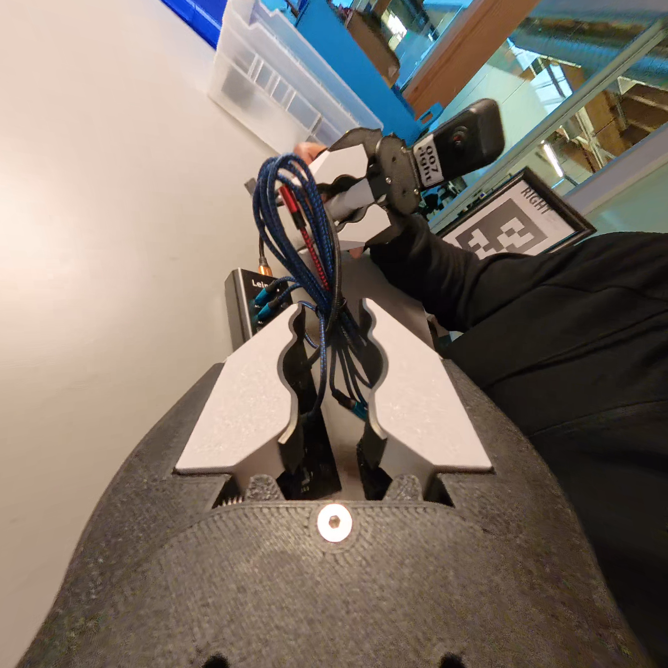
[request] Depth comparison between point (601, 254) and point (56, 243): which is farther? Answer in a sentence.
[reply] My answer is point (601, 254).
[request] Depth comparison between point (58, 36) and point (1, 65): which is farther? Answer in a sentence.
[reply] My answer is point (58, 36).
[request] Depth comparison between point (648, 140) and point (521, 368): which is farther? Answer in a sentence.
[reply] My answer is point (648, 140).
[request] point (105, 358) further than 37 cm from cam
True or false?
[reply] false
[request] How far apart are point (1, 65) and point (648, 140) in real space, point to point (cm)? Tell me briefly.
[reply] 274.9 cm
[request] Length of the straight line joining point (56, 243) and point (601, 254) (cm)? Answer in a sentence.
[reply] They're about 54.0 cm apart.
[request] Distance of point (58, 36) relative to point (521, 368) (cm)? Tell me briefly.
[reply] Roughly 56.3 cm.
